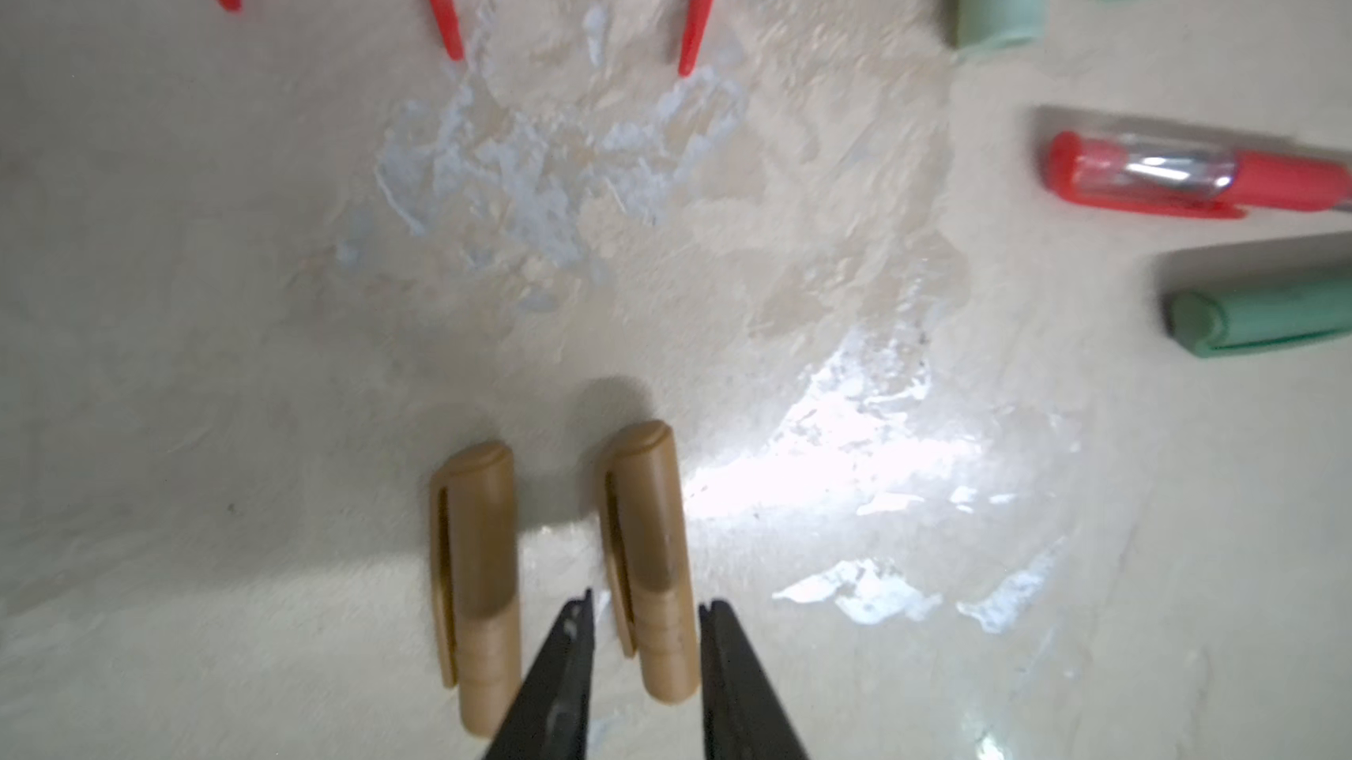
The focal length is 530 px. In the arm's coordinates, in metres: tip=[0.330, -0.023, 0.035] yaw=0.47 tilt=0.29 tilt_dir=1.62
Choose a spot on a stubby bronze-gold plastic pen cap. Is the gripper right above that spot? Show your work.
Stubby bronze-gold plastic pen cap: pixel (650, 553)
Where the gripper would land: (634, 581)
Offset right in the picture ~ 0.003 m
Offset up in the picture ~ 0.006 m
Picture right, in the arm's axes = (cos(yaw), sin(yaw)) = (cos(0.47), sin(0.47)) = (0.892, 0.453)
Picture up, in the arm's axes = (-sin(yaw), cos(yaw)) = (-0.453, 0.892)
Move = offset right * picture right + offset up * picture up = 0.003 * (0.892, 0.453) + 0.006 * (-0.453, 0.892) = (0.000, 0.007) m
New position = tip + move = (0.330, -0.023) + (0.000, 0.007) = (0.330, -0.016) m
Length of the move = sqrt(0.000**2 + 0.007**2) = 0.007 m
Lined up (within 0.02 m)? 0.007 < 0.02, so yes
